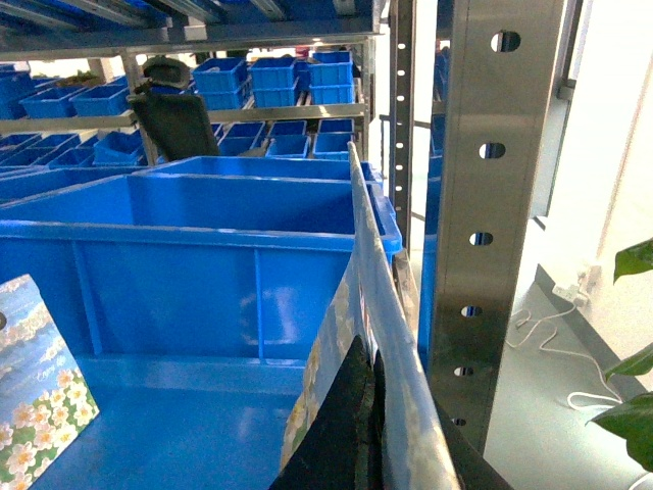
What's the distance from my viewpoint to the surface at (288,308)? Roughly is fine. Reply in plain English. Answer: The surface at (288,308) sits 0.43 m from the camera.
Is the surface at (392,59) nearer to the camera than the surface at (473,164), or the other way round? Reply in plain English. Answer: Of the surface at (473,164) and the surface at (392,59), the lower depth value goes to the surface at (473,164).
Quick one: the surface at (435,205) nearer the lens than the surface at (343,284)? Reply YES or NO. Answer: NO
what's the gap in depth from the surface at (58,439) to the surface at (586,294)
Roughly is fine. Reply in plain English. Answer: From the viewpoint, the surface at (586,294) is farther than the surface at (58,439) by approximately 1.17 m.
